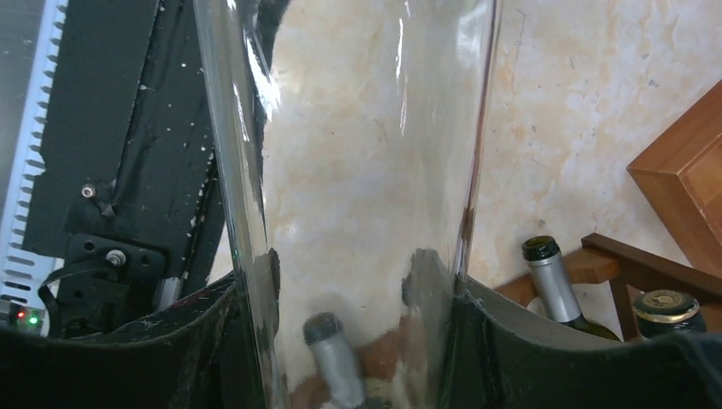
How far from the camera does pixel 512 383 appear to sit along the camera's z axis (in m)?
0.068

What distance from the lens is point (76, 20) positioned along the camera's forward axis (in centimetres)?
24.7

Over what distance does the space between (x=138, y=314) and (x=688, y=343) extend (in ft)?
1.114

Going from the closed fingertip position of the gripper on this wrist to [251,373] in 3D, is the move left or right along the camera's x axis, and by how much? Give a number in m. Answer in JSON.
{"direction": "left", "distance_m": 0.030}

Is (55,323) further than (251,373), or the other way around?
(55,323)

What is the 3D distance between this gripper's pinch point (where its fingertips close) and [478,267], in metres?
0.219

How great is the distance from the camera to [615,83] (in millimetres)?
316

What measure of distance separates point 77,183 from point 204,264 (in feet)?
0.354

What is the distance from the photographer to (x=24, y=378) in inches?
1.61

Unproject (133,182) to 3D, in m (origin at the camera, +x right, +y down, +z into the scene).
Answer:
(-0.172, -0.018, 0.276)

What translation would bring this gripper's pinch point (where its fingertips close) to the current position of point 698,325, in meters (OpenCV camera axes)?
(0.178, 0.040, 0.038)

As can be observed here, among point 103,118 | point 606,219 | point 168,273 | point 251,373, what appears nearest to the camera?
point 251,373

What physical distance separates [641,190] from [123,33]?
0.449m

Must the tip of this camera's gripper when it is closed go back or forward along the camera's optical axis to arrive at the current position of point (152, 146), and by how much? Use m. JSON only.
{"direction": "forward", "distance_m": 0.124}

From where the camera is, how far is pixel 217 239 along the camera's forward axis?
29.8 cm

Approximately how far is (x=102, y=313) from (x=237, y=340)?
0.257 metres

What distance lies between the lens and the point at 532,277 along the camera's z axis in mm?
312

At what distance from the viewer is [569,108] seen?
315 mm

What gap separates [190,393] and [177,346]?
0.013 meters

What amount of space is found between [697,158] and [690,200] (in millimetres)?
36

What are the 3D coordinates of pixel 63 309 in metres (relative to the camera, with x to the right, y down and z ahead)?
(-0.231, 0.080, 0.282)

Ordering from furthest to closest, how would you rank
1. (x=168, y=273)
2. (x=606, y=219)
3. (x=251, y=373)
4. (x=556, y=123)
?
(x=606, y=219), (x=556, y=123), (x=168, y=273), (x=251, y=373)

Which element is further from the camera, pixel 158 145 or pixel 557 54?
pixel 557 54

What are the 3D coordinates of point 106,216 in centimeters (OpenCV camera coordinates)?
(-19.2, 0.7, 27.5)

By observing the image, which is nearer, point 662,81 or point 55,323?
point 55,323

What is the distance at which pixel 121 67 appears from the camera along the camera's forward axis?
0.256m

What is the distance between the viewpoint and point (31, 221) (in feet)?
0.882
